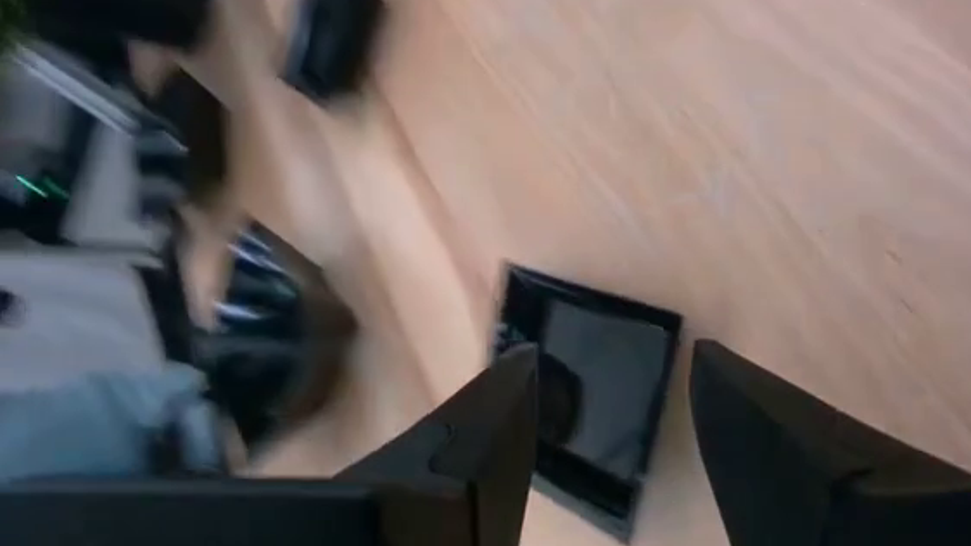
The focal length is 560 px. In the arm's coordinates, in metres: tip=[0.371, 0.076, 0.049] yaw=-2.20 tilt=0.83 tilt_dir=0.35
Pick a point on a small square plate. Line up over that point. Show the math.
Small square plate: pixel (595, 394)
Where the gripper would land: (720, 350)
Gap right in the image ≈ -0.032 m
Gap up in the image ≈ -0.014 m
Image right, in the arm's axes = (cos(yaw), sin(yaw)) = (cos(-2.20), sin(-2.20)) = (-0.589, -0.808)
Image up, in the arm's axes = (-sin(yaw), cos(yaw)) = (0.808, -0.589)
Move = gap right × image right + gap up × image up = -0.032 × (-0.589, -0.808) + (-0.014) × (0.808, -0.589) = (0.008, 0.034) m
Target = tip + move = (0.371, 0.076) + (0.008, 0.034) = (0.379, 0.110) m
Length of the move = √(0.008² + 0.034²) = 0.035 m
Lined up to begin with (within 0.02 m)? 0.035 ≥ 0.02, so no
